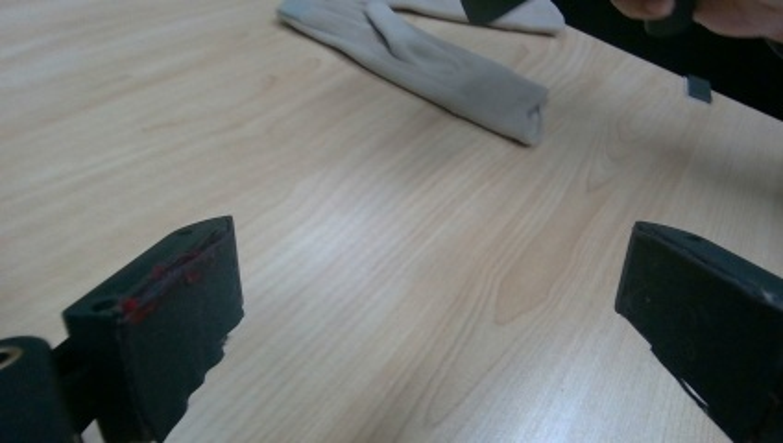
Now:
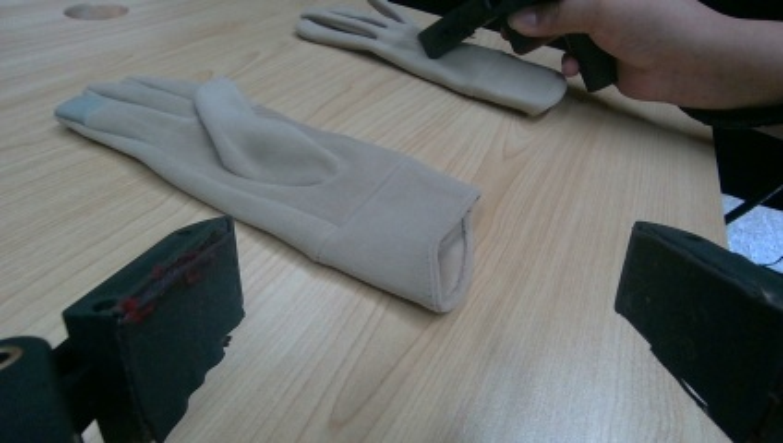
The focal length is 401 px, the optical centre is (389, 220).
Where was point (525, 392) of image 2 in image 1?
[584, 423]
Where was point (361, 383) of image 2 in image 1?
[450, 391]
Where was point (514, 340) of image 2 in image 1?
[579, 375]
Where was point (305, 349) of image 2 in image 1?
[406, 355]
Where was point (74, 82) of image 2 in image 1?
[202, 62]
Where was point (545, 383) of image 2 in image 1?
[603, 418]
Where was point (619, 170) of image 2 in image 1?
[699, 217]
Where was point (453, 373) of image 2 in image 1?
[525, 396]
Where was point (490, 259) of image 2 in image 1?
[565, 294]
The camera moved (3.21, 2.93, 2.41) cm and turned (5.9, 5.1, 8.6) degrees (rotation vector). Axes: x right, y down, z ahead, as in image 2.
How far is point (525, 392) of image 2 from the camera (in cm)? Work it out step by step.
In image 1: (584, 423)
Lens distortion: small
Without the rotation = (584, 423) rotated by (-5.9, -5.1, -8.6) degrees = (582, 438)
Disparity in x = 582 - 525 = 57 px
Pixels from centre = 582 - 389 = 193 px
Depth = (focal length * move right - pixels from centre * move ahead) / disparity = (401 * 3.21 - 193 * 2.41) / 57 = (1287.21 - 465.13) / 57 = 822.08 / 57 = 14.4 cm
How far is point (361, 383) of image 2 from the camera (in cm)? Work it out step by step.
In image 1: (450, 391)
Lens distortion: small
Without the rotation = (450, 391) rotated by (-5.9, -5.1, -8.6) degrees = (445, 430)
Disparity in x = 445 - 361 = 84 px
Pixels from centre = 445 - 389 = 56 px
Depth = (focal length * move right - pixels from centre * move ahead) / disparity = (401 * 3.21 - 56 * 2.41) / 84 = (1287.21 - 134.96) / 84 = 1152.25 / 84 = 13.7 cm
